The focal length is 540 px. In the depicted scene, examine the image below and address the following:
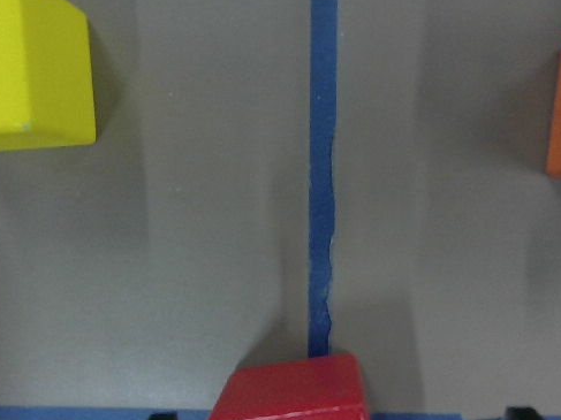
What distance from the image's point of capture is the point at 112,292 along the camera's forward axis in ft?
0.692

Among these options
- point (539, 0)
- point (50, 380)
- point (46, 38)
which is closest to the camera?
point (46, 38)

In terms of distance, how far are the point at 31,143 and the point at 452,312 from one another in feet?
0.541

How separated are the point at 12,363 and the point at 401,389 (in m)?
0.155

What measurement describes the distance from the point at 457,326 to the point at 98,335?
0.140 meters

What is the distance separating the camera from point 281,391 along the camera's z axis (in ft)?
0.574

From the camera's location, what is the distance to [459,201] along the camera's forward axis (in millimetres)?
198

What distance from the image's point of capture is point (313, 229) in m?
0.203

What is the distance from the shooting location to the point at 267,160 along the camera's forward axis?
204 mm

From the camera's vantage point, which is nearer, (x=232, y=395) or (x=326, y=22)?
(x=232, y=395)

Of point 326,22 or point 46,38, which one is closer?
point 46,38

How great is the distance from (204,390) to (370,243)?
0.087 meters

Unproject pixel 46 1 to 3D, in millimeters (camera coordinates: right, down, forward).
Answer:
(-74, -66, 174)

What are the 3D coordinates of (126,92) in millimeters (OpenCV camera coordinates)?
(-58, -44, 206)

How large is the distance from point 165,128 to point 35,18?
0.186 feet

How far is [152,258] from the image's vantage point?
0.209 metres

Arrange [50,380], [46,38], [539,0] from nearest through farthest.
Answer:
[46,38]
[539,0]
[50,380]

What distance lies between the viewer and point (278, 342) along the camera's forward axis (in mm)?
206

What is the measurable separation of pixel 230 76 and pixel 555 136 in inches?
4.73

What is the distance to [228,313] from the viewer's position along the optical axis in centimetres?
20.8

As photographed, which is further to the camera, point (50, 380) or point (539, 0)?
point (50, 380)

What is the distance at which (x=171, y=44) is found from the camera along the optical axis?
0.670ft

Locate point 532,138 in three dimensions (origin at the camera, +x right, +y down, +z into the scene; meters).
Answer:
(0.093, -0.026, 0.195)
